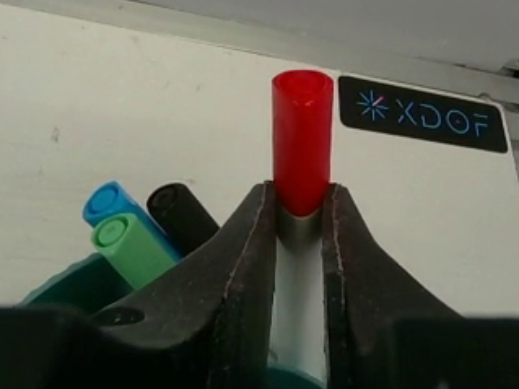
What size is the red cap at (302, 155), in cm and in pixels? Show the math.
True span ~ 3.2 cm
Opposite edges: (302, 70), (302, 215)
Span in pixels = 215 - 70 = 145 px
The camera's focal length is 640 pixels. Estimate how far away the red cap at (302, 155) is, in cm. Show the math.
Distance = focal length * true span / span in pixels = 640 * 3.2 / 145 = 14.1 cm
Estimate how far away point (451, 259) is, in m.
0.336
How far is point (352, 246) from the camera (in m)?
0.104
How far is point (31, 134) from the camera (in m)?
0.282
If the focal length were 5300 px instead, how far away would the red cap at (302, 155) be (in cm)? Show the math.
Distance = focal length * true span / span in pixels = 5300 * 3.2 / 145 = 117.0 cm
